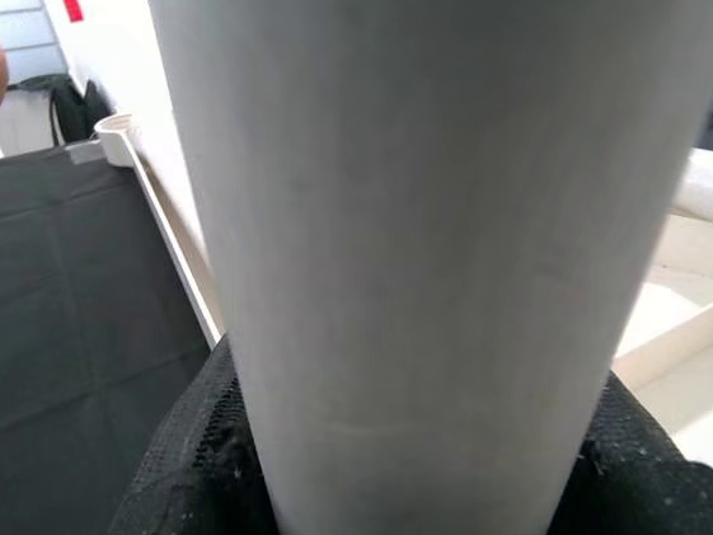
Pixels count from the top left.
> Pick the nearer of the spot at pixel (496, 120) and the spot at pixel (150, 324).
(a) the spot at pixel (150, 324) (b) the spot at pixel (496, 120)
b
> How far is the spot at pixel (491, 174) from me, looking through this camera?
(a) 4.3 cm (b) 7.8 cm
a
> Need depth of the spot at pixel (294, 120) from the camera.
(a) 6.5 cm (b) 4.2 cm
b
